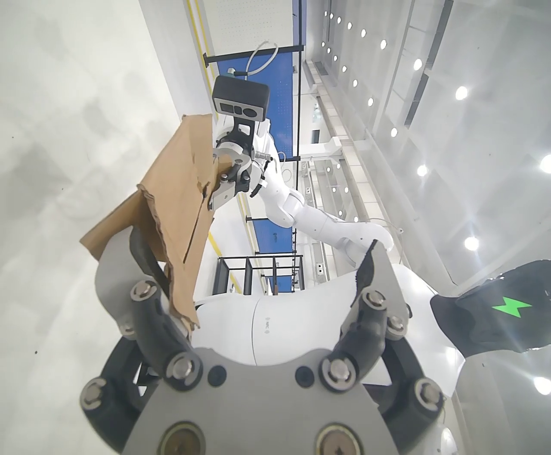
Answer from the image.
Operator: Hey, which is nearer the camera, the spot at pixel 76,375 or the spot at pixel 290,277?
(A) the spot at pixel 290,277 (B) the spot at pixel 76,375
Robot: (B) the spot at pixel 76,375
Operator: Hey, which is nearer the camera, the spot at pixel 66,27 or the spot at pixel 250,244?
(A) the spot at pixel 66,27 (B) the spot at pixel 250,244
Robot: (A) the spot at pixel 66,27
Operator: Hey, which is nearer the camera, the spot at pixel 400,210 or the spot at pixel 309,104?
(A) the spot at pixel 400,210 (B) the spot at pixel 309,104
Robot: (A) the spot at pixel 400,210
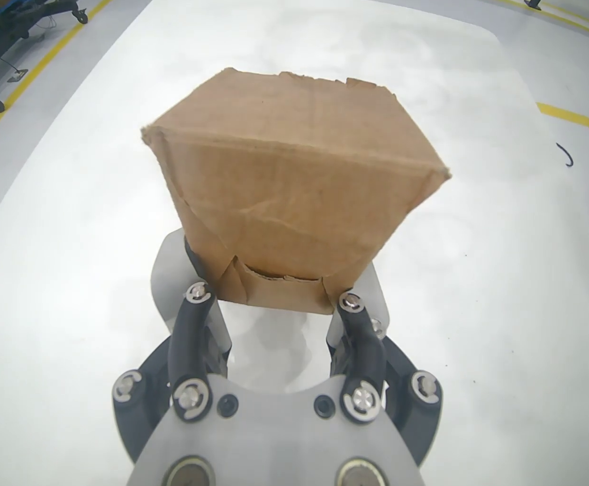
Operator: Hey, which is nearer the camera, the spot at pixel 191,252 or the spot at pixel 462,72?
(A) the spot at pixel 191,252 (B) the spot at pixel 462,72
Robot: (A) the spot at pixel 191,252
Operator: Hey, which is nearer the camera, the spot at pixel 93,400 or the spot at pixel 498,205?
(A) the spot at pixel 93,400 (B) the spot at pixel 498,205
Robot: (A) the spot at pixel 93,400
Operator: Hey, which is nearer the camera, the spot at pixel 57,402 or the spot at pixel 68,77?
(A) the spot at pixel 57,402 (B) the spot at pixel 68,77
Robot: (A) the spot at pixel 57,402
